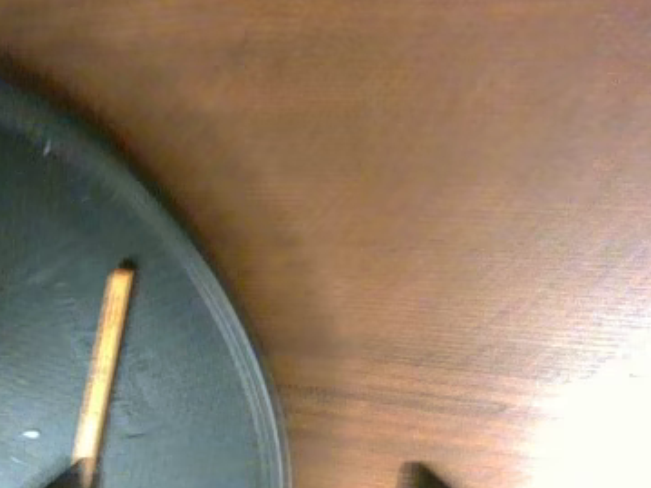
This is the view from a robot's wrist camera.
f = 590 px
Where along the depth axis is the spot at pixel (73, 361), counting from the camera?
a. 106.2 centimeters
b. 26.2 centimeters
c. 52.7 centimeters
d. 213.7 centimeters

b.

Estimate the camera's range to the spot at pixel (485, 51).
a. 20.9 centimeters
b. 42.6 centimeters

a.

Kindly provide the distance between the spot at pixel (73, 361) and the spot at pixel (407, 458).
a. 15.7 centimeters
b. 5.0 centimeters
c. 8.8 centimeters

a.

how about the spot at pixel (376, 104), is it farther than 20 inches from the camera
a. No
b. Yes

a.

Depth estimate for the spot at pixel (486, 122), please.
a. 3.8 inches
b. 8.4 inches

b.

